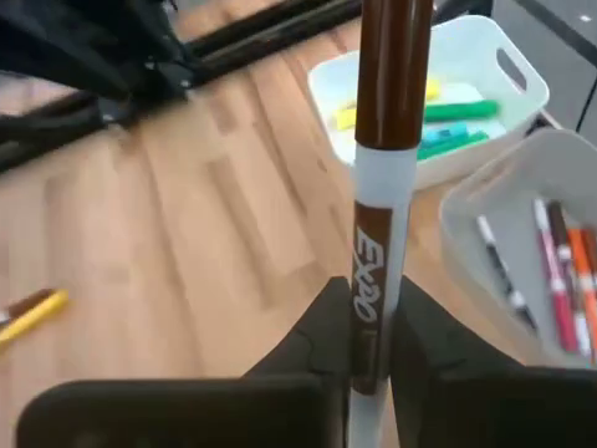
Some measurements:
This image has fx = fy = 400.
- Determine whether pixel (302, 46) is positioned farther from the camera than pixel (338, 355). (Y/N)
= Y
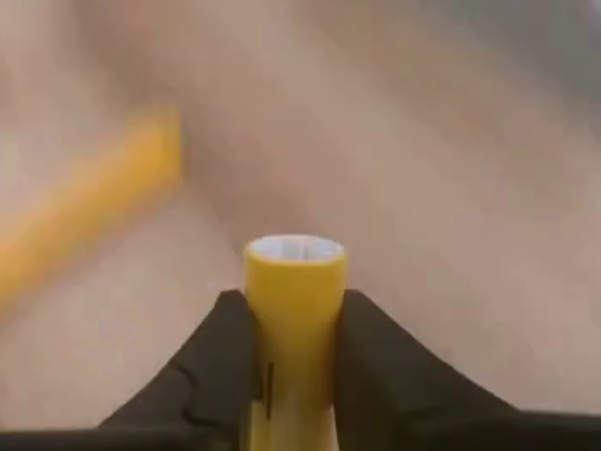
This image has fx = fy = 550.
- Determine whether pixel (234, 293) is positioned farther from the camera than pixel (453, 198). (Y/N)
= N
